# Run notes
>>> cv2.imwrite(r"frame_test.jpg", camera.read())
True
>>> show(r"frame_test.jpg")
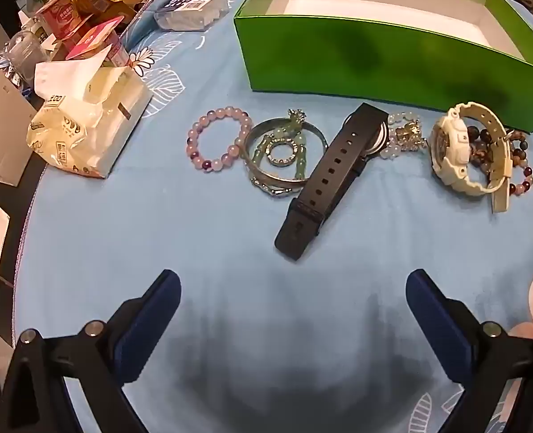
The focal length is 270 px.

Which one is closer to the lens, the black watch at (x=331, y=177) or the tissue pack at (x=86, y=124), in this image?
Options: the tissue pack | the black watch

the black watch

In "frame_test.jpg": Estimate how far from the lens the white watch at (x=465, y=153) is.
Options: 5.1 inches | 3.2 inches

5.1 inches

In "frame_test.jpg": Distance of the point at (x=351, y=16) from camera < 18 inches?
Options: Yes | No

Yes

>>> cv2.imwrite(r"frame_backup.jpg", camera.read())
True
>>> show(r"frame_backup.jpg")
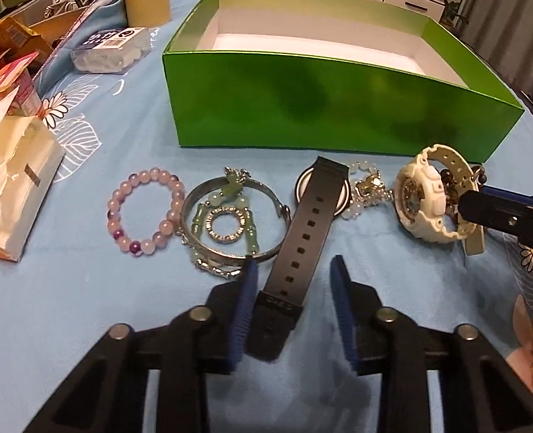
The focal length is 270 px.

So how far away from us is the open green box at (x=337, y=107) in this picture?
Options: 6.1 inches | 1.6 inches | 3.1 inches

6.1 inches

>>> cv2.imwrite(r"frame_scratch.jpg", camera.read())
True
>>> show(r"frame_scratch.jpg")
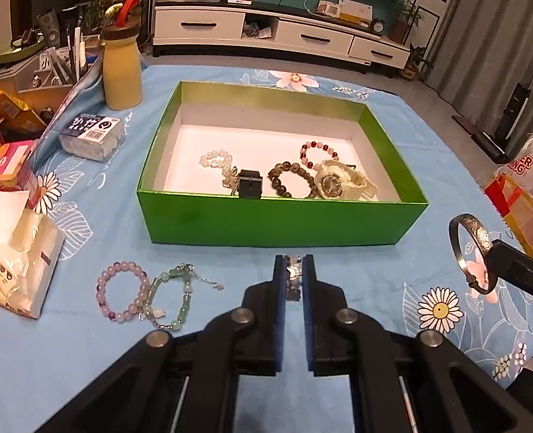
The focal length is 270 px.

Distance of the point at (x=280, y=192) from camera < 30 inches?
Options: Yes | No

Yes

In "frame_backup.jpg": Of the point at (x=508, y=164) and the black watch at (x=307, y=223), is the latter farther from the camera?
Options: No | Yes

No

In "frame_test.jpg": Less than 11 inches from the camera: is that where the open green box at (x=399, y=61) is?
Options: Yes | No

Yes

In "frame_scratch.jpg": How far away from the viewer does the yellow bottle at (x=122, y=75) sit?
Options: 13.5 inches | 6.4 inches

13.5 inches

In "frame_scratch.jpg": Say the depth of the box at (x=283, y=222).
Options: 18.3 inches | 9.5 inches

9.5 inches

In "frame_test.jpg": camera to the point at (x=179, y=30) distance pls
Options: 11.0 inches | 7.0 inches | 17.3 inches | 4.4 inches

11.0 inches

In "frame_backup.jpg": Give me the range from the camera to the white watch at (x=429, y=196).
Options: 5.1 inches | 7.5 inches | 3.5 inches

5.1 inches

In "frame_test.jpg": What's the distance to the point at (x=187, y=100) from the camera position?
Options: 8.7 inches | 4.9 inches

8.7 inches

